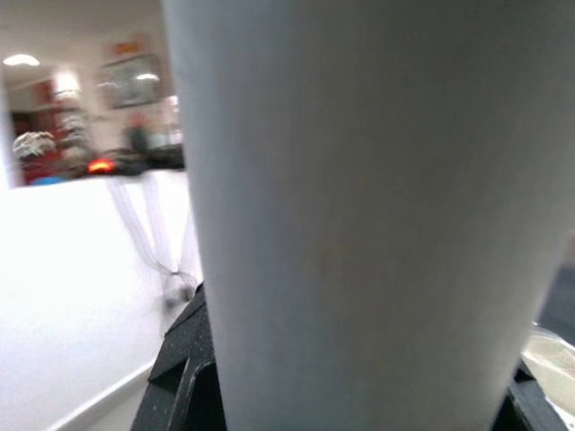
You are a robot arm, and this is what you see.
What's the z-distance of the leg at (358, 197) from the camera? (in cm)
The depth is 4.2 centimeters.

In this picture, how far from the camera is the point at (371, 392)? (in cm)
The depth is 5.3 centimeters.

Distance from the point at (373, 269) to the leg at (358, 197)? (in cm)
1.0 centimeters or so.

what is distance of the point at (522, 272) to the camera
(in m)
Around 0.048 meters.

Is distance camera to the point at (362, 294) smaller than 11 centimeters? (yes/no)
Yes

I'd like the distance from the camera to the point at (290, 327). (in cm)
Roughly 5.0 centimeters from the viewpoint.

